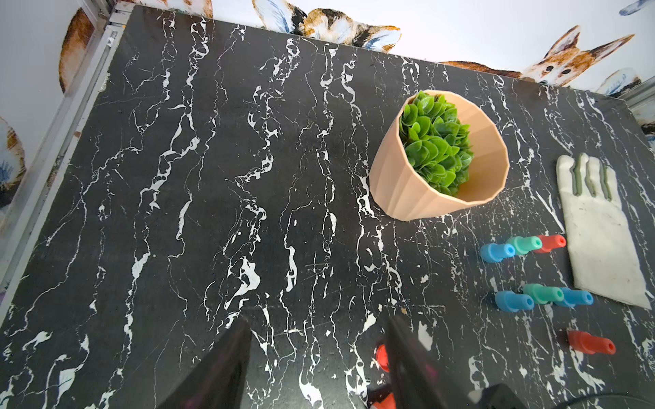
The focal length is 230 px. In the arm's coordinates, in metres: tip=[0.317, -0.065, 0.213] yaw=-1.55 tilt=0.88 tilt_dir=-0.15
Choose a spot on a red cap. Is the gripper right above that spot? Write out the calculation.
Red cap: pixel (590, 344)
Going straight down, the gripper lands at: (287, 310)
Offset right in the image ~ 0.403 m
Offset up in the image ~ -0.040 m
Image right, in the arm's axes = (cos(yaw), sin(yaw)) = (cos(-1.55), sin(-1.55)) = (0.021, -1.000)
Image up, in the arm's axes = (-sin(yaw), cos(yaw)) = (1.000, 0.021)
Move = offset right * image right + offset up * image up = 0.403 * (0.021, -1.000) + (-0.040) * (1.000, 0.021) = (-0.032, -0.404) m
Target = tip + move = (0.317, -0.065) + (-0.032, -0.404) = (0.285, -0.469) m
Distance to move = sqrt((-0.032)**2 + (-0.404)**2) = 0.405 m
Lined up (within 0.02 m)? 0.405 >= 0.02, so no
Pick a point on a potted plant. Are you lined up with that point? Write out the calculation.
Potted plant: pixel (426, 182)
Going straight down, the gripper lands at: (287, 310)
Offset right in the image ~ 0.135 m
Offset up in the image ~ 0.120 m
Image right, in the arm's axes = (cos(yaw), sin(yaw)) = (cos(-1.55), sin(-1.55)) = (0.021, -1.000)
Image up, in the arm's axes = (-sin(yaw), cos(yaw)) = (1.000, 0.021)
Move = offset right * image right + offset up * image up = 0.135 * (0.021, -1.000) + 0.120 * (1.000, 0.021) = (0.123, -0.132) m
Target = tip + move = (0.317, -0.065) + (0.123, -0.132) = (0.440, -0.197) m
Distance to move = sqrt(0.123**2 + (-0.132)**2) = 0.180 m
Lined up (within 0.02 m)? 0.180 >= 0.02, so no
